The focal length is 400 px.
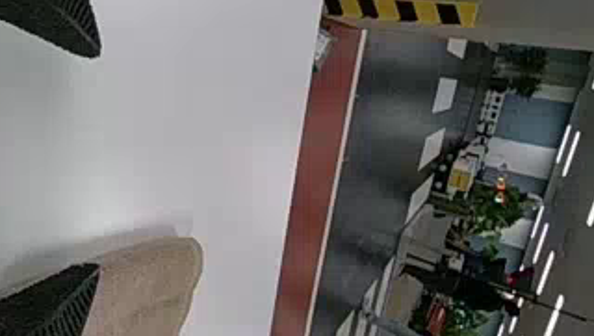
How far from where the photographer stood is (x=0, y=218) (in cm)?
21.8

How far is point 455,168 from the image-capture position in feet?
27.918

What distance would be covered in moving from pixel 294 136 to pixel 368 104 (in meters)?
3.101

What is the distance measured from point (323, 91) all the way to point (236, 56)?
2.311 m

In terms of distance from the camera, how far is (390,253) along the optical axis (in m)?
6.155

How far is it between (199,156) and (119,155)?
91mm

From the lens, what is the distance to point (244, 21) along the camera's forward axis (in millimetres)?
371

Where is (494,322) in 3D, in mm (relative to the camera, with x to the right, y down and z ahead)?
(4875, 3829, 10490)

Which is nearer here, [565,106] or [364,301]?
[364,301]

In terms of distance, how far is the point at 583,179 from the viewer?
884.8cm

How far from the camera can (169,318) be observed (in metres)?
0.344

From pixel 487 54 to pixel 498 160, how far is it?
124.35 inches

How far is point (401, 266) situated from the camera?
6961 millimetres

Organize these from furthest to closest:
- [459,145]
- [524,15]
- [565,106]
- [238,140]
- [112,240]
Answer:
[565,106]
[459,145]
[524,15]
[238,140]
[112,240]

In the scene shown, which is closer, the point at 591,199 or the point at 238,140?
the point at 238,140

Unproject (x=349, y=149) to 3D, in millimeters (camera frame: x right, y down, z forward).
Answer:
(428, -155, 3389)

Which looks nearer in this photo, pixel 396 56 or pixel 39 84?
pixel 39 84

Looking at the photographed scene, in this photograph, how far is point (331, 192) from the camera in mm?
3213

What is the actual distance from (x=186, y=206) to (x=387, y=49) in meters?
3.492

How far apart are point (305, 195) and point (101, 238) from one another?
251.5 cm

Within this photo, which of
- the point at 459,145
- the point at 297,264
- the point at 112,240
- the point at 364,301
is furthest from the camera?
the point at 459,145

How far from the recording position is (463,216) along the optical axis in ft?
27.828

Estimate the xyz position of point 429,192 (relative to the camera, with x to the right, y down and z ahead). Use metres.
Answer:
(2.681, 0.489, 8.493)
